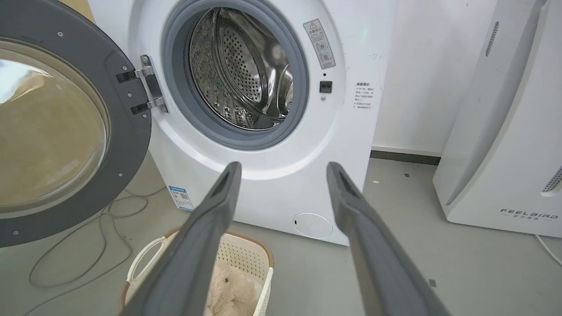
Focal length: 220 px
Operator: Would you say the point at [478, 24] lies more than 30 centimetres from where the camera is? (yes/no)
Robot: yes
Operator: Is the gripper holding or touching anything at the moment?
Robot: Nothing, its jaws look empty
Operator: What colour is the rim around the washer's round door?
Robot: The door's rim is dark grey.
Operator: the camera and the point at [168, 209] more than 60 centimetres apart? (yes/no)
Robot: yes
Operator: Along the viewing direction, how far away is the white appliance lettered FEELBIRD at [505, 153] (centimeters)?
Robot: 49.2 centimetres
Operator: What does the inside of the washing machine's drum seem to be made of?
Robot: It seems to be made of shiny, perforated metal.
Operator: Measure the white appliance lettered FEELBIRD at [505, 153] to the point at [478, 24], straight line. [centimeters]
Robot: 43.8 centimetres
